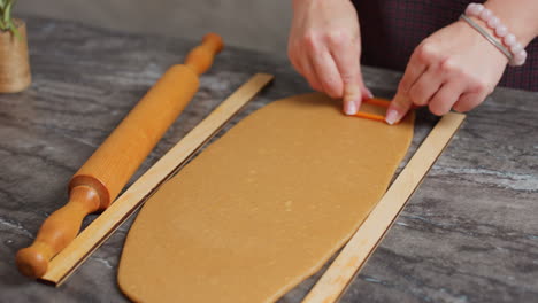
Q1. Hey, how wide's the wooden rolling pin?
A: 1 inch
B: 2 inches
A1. B

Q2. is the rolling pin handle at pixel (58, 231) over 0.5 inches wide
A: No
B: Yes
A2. B

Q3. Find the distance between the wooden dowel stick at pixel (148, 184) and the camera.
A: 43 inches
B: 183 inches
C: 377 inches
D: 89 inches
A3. A

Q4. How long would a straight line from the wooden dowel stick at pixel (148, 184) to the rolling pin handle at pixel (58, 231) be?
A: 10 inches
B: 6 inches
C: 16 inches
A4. B

